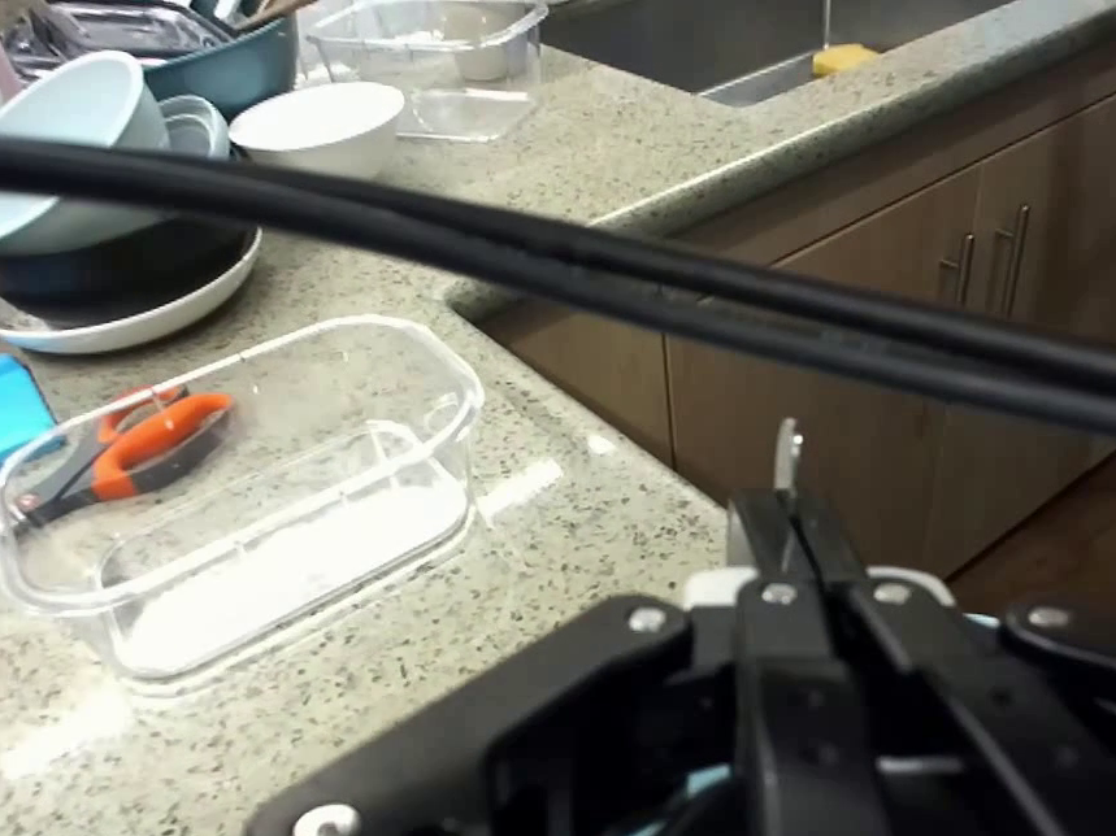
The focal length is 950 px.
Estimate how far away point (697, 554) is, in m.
0.40
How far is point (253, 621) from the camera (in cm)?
39.0
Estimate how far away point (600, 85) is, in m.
0.86
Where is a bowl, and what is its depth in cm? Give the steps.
Pixel: (325, 127)
Opposite edges: (242, 115), (396, 134)
Apparent size = √((396 − 242)² + (134 − 115)²) = 155 px
Real size ≈ 11.8 cm
Depth = focal length × real size / apparent size = 950 × 11.8 / 155 = 72.3 cm
